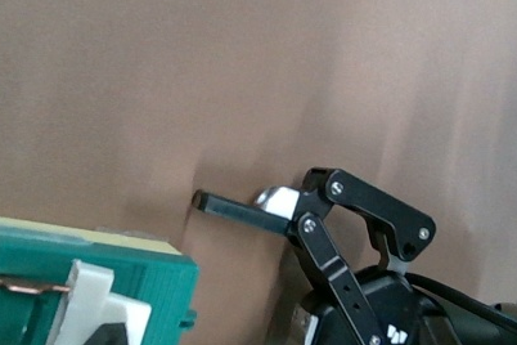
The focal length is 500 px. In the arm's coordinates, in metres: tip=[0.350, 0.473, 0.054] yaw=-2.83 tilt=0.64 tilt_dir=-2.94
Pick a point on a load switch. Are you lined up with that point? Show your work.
Load switch: at (23, 305)
Spot straight below the gripper: (191, 264)
Error right in the picture ~ -0.067 m
Error up in the picture ~ 0.020 m, ignoring height (the point only appears below the landing spot because of the viewpoint)
Picture right, in the arm's axes = (cos(yaw), sin(yaw)) = (cos(-2.83), sin(-2.83)) = (-0.952, -0.307)
Picture up, in the arm's axes = (-sin(yaw), cos(yaw)) = (0.307, -0.952)
Move = error right * picture right + error up * picture up = -0.067 * (-0.952, -0.307) + 0.020 * (0.307, -0.952) = (0.070, 0.002) m
Target = tip + move = (0.350, 0.473) + (0.070, 0.002) = (0.420, 0.475) m
Distance to move = sqrt(0.070**2 + 0.002**2) = 0.070 m
Lined up (within 0.02 m)? 0.070 >= 0.02, so no
